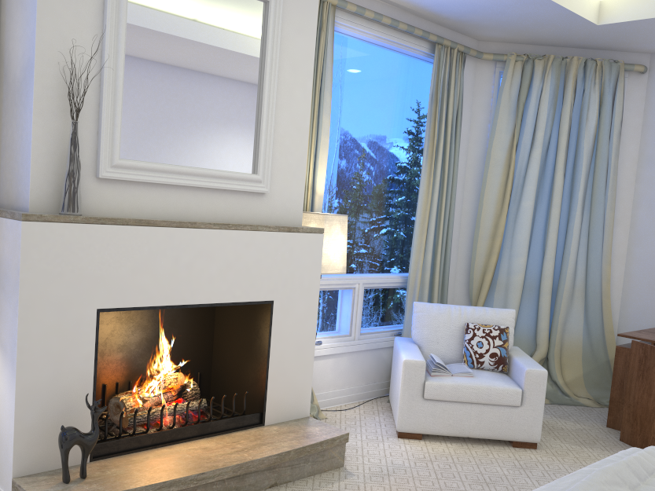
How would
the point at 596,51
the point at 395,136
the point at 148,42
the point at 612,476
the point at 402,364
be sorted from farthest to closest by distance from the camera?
the point at 596,51
the point at 395,136
the point at 402,364
the point at 148,42
the point at 612,476

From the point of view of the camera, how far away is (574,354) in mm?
4970

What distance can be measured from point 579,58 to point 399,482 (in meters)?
3.35

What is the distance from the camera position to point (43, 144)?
8.50 ft

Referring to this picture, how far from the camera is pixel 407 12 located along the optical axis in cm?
445

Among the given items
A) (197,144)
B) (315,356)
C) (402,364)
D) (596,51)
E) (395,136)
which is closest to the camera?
(197,144)

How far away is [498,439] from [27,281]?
2.57 m

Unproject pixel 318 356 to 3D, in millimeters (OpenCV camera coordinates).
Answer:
(-52, 674, 4208)

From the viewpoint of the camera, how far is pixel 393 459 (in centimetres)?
347

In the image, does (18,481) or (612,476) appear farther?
(18,481)

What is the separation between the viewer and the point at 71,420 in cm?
265

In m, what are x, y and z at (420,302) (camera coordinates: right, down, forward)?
(0.57, 0.35, 4.28)

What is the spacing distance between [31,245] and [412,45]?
2.86 m

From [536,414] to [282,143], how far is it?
2.00 meters

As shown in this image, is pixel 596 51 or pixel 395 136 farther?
pixel 596 51

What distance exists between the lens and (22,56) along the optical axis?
2.63 m

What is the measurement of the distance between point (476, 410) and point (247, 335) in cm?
134

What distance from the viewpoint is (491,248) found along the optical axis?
498 cm

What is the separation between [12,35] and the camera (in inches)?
106

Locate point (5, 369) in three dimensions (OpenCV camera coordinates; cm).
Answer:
(-118, 46, 256)

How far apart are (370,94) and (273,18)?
1310mm

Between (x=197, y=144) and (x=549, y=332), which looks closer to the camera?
(x=197, y=144)

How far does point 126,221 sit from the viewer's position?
273 cm
